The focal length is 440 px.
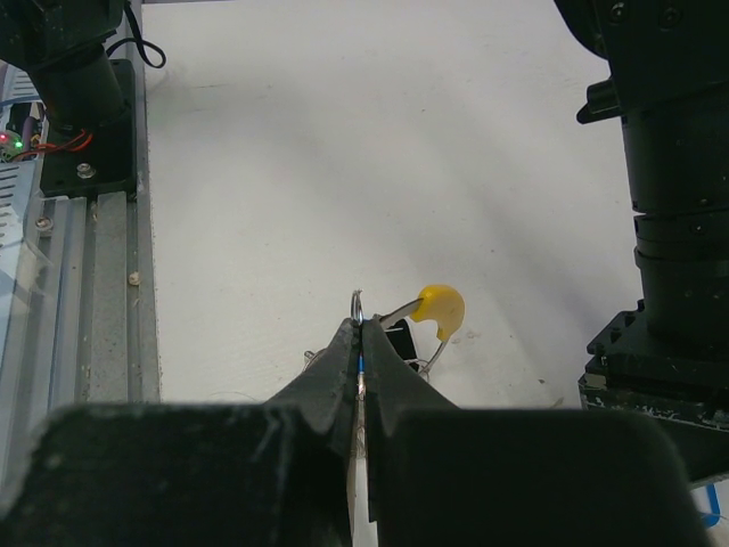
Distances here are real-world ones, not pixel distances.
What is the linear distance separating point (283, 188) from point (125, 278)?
0.463 ft

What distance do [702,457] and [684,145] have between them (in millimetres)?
128

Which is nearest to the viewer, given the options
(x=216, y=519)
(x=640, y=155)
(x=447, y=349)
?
(x=216, y=519)

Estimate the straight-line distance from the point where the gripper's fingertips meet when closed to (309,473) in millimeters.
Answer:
108

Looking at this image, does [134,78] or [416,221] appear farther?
[134,78]

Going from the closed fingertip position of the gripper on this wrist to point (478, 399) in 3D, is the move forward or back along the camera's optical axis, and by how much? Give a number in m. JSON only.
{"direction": "forward", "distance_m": 0.128}

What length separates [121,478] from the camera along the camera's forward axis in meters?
0.031

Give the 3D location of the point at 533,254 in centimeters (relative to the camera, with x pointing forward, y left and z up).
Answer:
(35.5, -13.4, 1.8)

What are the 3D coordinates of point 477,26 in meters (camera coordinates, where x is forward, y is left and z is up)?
(0.596, -0.151, 0.339)

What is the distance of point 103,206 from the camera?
35.4 centimetres

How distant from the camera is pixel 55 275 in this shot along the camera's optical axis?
0.312 m

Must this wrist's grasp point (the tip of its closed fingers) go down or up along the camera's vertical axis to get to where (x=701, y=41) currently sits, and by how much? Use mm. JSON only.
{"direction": "up", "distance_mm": 87}

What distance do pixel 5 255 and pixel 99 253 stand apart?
0.210ft

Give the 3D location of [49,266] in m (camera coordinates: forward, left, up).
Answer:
(0.316, 0.228, 0.008)

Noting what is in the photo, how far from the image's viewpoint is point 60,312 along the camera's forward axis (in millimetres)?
294

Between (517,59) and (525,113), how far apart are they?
0.390 ft

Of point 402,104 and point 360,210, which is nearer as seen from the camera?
point 360,210

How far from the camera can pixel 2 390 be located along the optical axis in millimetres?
260

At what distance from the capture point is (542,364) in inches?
11.66

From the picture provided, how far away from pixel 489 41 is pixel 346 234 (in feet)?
1.289

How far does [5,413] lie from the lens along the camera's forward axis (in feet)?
0.826

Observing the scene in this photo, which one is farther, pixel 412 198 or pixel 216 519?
pixel 412 198

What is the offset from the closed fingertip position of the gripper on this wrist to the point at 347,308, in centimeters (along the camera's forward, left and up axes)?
(16.2, 1.1, -0.5)

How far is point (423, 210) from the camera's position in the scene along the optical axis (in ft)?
1.233

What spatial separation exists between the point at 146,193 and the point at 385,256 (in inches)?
8.10

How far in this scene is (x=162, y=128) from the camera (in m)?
0.415

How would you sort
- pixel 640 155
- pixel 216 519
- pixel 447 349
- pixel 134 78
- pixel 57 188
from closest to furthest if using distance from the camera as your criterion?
pixel 216 519 < pixel 640 155 < pixel 447 349 < pixel 57 188 < pixel 134 78
